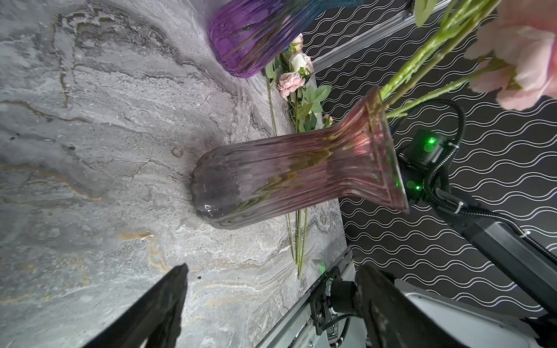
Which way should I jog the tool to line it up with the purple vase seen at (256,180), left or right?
left

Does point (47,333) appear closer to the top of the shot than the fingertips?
no

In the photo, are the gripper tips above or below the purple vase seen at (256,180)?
below

